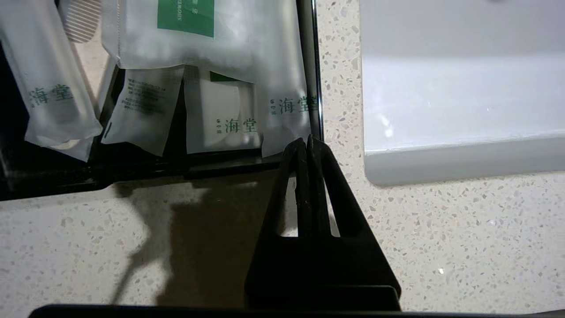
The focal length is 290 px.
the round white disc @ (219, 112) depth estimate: 0.180 metres.
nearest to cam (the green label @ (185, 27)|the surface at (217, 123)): The green label @ (185, 27).
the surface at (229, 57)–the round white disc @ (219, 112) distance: 0.037 metres.
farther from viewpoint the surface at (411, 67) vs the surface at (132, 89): The surface at (411, 67).
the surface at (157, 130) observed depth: 0.172 metres.
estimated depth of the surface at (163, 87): 0.167 metres.
